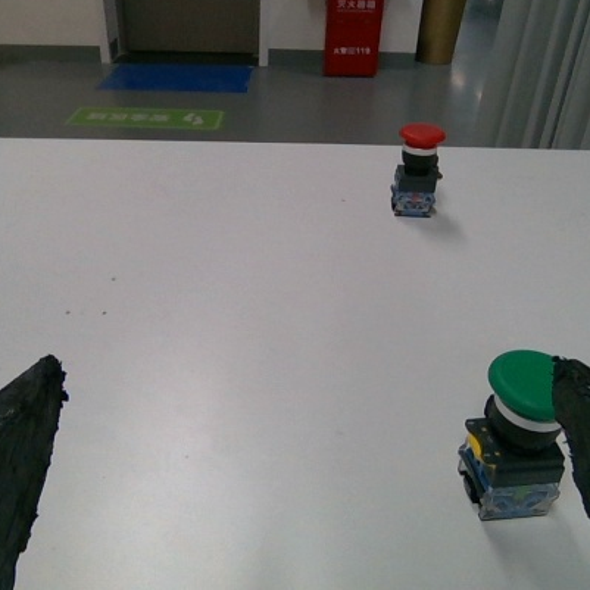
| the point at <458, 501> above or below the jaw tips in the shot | below |
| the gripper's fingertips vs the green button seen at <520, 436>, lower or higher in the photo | higher |
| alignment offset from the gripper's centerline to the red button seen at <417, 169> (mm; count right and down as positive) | 132, 124 |
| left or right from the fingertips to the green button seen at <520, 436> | right |
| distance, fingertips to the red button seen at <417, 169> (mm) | 426 |
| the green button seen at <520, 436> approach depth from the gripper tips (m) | 0.091 |
